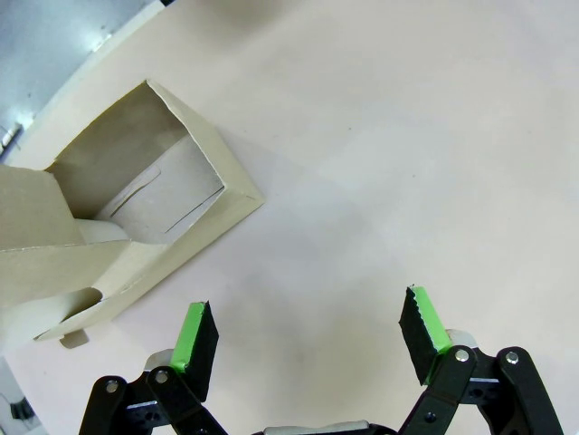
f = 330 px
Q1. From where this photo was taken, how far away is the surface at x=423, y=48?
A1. 23.6 centimeters

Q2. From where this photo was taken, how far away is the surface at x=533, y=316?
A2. 21.1 centimeters

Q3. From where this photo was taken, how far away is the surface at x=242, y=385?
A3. 24.0 centimeters

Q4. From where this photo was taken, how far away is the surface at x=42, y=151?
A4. 28.3 centimeters

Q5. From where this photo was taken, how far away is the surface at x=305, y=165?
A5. 24.4 centimeters

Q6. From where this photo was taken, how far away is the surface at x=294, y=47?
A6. 25.1 centimeters

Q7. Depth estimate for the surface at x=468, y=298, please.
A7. 22.1 centimeters

